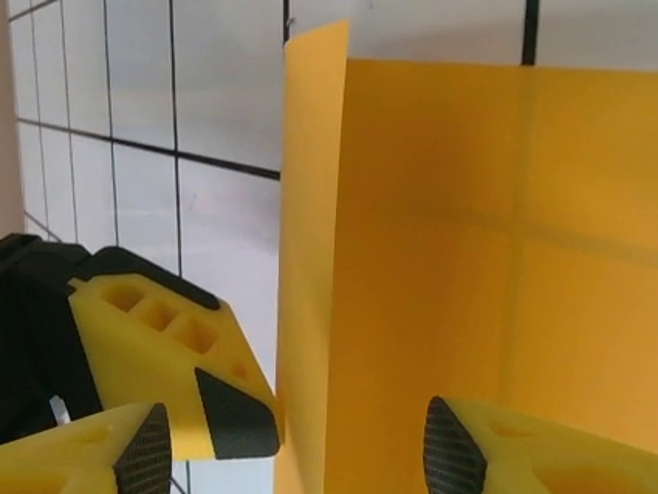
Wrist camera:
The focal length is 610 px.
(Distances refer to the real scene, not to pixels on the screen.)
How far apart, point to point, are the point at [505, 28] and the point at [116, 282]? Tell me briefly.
118 mm or so.

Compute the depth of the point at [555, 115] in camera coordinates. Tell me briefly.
Approximately 139 mm.

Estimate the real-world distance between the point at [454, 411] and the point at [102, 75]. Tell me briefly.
It comes to 359 mm.

